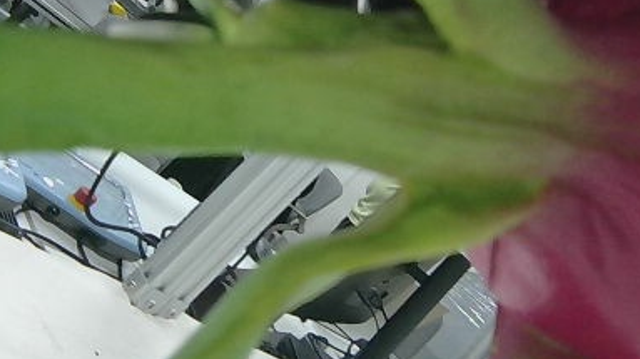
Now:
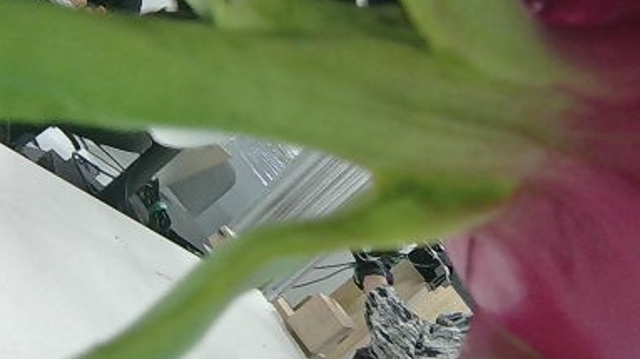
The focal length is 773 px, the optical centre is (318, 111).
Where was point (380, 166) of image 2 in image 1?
moved
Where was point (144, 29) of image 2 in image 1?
moved
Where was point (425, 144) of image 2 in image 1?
moved
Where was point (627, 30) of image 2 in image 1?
moved
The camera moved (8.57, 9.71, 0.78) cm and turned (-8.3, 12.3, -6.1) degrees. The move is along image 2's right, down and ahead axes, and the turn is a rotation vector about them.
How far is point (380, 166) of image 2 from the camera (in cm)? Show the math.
Match in image 1: it moved, so can't triangulate
Estimated depth ≈ 10.4 cm
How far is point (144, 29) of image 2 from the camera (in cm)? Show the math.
Match in image 1: it moved, so can't triangulate
Estimated depth ≈ 10.0 cm
